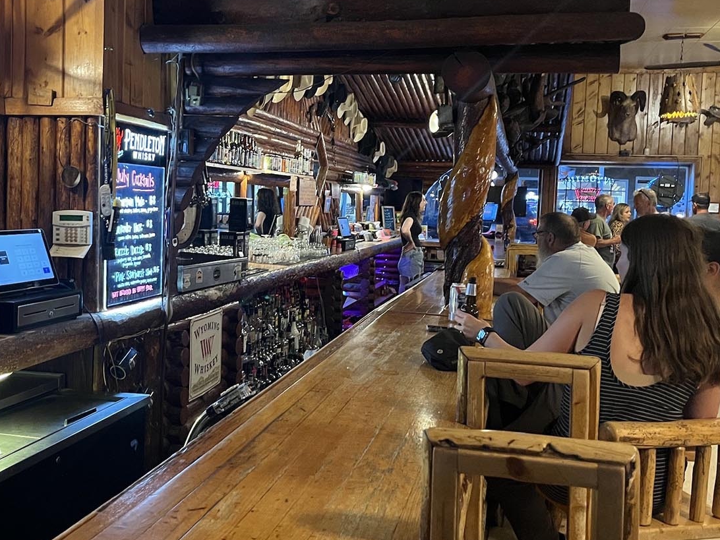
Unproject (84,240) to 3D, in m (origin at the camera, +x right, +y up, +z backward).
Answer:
(-1.27, 0.14, -3.43)

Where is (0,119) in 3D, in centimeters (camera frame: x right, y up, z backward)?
(-166, 69, -342)

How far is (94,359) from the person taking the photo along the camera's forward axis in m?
3.65

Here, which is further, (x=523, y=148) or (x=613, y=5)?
(x=523, y=148)

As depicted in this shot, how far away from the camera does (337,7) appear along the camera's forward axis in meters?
3.65

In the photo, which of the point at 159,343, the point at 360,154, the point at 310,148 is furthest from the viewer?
the point at 360,154

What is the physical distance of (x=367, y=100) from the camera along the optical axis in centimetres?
1026

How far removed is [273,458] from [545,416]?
954mm

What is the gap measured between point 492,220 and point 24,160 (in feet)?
32.8

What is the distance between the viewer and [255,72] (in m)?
3.91

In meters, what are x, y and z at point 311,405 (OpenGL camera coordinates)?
(-0.17, -0.47, -2.66)

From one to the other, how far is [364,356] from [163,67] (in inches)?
74.2

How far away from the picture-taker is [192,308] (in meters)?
4.35

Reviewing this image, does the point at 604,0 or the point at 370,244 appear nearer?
the point at 604,0

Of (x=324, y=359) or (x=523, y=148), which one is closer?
(x=324, y=359)

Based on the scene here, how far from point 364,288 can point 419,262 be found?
78cm

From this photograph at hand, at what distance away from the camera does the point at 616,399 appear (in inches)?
86.3

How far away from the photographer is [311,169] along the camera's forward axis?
340 inches

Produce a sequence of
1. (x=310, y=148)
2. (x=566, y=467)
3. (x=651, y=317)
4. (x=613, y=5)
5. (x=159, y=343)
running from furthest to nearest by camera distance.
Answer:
(x=310, y=148) → (x=159, y=343) → (x=613, y=5) → (x=651, y=317) → (x=566, y=467)

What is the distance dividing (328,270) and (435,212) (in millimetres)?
5031

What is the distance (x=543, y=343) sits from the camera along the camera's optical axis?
2.51m

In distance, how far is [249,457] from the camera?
2103mm

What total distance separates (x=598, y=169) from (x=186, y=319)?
988cm
